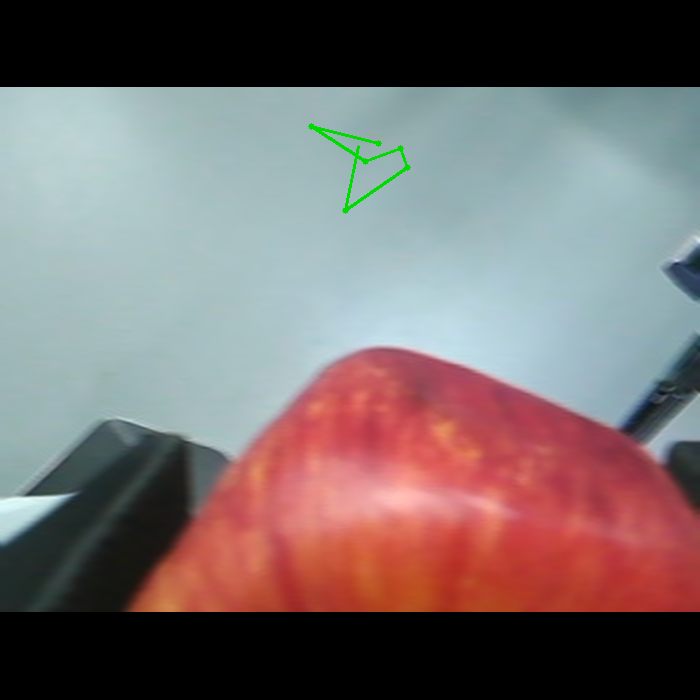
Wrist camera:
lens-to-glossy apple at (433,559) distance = 8.5 cm
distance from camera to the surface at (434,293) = 116.6 cm
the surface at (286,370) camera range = 115.9 cm
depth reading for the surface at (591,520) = 8.9 cm
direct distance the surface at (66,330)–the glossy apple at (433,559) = 119.4 cm
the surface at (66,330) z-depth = 121.6 cm
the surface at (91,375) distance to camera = 119.1 cm
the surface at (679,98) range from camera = 120.4 cm
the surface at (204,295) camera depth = 120.6 cm
